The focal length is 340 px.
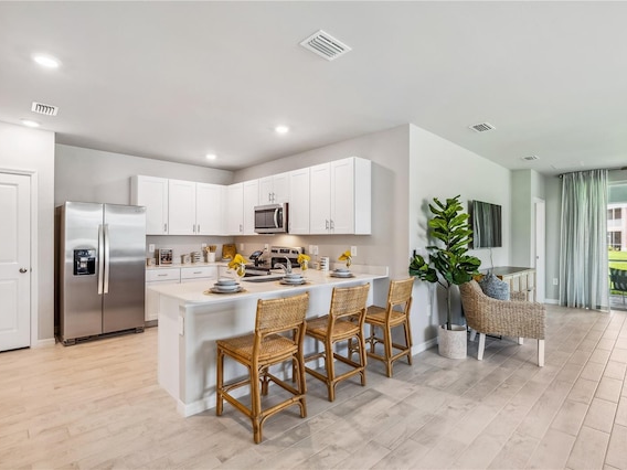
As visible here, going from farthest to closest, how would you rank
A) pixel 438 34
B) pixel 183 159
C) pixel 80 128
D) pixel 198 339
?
pixel 183 159
pixel 80 128
pixel 198 339
pixel 438 34

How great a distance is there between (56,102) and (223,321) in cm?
269

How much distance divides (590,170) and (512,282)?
3.34m

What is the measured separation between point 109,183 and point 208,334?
12.4 ft

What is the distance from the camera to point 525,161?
5664 mm

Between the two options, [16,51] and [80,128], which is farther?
[80,128]

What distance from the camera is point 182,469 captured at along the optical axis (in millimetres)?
2002

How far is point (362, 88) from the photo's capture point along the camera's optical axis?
2.99m

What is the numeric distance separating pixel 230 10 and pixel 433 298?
3.70 m

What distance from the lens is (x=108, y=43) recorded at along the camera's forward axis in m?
2.32

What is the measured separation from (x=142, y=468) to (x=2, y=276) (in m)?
3.37

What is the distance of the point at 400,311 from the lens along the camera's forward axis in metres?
3.83

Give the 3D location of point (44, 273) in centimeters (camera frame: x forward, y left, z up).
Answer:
(426, 331, -47)

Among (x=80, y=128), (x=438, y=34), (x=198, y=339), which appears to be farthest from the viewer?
(x=80, y=128)

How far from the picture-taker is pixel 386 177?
4.07 metres

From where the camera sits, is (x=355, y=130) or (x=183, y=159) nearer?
(x=355, y=130)

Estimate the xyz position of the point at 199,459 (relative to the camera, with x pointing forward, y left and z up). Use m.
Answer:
(2.09, 0.69, -1.36)

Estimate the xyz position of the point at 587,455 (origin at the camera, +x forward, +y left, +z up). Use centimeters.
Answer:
(211, -172, -138)

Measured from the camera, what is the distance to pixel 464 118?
3.67m

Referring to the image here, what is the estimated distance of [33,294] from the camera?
4174 mm

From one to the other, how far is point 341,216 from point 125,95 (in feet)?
8.20

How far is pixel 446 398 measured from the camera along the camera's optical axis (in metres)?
2.83

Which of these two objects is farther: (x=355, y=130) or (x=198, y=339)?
(x=355, y=130)
